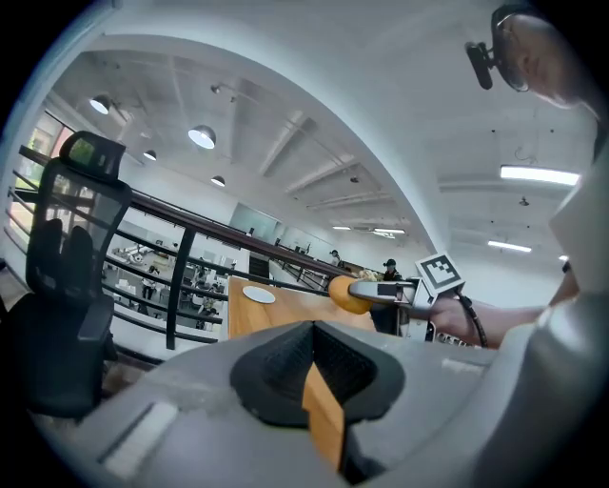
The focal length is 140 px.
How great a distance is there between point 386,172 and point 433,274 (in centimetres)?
162.6

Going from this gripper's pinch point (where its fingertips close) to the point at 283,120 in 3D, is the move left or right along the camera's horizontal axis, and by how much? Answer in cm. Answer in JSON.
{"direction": "left", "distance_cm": 58.1}

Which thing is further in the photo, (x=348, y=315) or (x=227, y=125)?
(x=227, y=125)

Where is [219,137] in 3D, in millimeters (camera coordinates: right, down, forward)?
(-2935, -3635, 3738)

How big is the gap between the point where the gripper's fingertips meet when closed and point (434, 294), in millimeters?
177

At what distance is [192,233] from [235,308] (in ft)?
1.774

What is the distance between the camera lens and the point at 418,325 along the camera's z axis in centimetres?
16.0

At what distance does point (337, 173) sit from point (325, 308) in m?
4.194

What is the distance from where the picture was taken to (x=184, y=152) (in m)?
4.178

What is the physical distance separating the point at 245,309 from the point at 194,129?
9.477 feet

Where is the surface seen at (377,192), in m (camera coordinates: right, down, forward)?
(2.135, -1.600, 3.920)

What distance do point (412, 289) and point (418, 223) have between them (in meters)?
2.547

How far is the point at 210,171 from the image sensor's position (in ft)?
16.287

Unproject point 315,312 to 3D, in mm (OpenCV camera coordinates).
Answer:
(48, 348, 706)

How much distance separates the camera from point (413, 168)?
1.788m

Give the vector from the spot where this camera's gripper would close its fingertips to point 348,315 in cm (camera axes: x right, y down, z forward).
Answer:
(25.3, 38.2, 70.3)

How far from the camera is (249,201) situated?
19.278ft

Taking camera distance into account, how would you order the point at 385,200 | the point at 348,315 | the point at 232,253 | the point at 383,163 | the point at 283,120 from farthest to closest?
1. the point at 232,253
2. the point at 385,200
3. the point at 283,120
4. the point at 383,163
5. the point at 348,315

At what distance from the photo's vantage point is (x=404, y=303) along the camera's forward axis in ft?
0.599

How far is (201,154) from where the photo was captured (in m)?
4.545

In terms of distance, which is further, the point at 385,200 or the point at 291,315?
the point at 385,200

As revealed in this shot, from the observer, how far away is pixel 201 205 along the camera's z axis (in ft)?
16.469

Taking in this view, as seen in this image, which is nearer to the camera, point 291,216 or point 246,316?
point 246,316

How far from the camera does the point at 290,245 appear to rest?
6.301 m

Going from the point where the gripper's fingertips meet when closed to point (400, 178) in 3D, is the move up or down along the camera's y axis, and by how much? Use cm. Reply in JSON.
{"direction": "up", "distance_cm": 88.4}

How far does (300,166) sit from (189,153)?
468.0 cm

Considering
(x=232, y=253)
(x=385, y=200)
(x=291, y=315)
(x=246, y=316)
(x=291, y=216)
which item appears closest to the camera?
(x=246, y=316)
